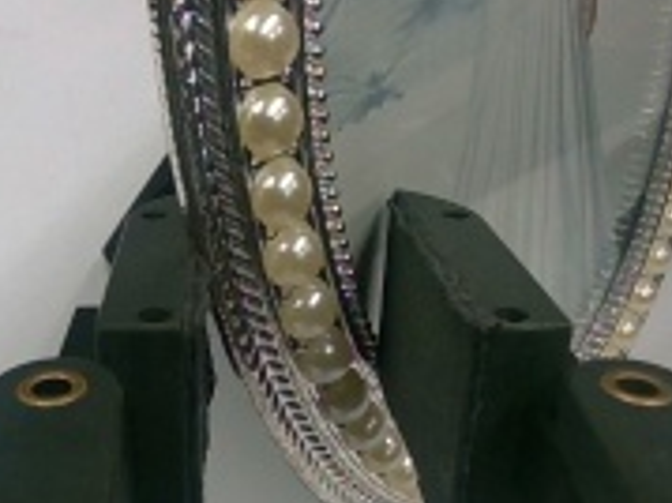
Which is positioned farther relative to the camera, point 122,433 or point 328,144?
point 328,144

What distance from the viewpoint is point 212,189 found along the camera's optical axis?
88 millimetres

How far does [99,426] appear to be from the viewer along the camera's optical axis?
6.8 centimetres

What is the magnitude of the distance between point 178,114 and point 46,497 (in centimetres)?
4.3

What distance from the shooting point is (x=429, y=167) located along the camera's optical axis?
121 mm

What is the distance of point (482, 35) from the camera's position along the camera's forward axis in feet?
0.409

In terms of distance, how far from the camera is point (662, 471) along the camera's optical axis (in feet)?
0.220

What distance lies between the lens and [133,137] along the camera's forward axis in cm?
23.8

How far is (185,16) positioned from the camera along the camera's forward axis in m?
0.082

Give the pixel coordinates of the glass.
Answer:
(497, 76)

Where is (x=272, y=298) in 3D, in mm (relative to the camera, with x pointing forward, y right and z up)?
(93, -8, -5)

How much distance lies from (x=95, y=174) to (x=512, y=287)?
16.3 cm

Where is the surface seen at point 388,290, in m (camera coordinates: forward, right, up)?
(0.104, 0.006, -0.005)

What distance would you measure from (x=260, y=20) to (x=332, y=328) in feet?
0.118

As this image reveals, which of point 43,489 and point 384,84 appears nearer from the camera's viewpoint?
point 43,489

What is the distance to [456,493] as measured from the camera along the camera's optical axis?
0.083 m

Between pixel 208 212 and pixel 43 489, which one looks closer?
pixel 43 489
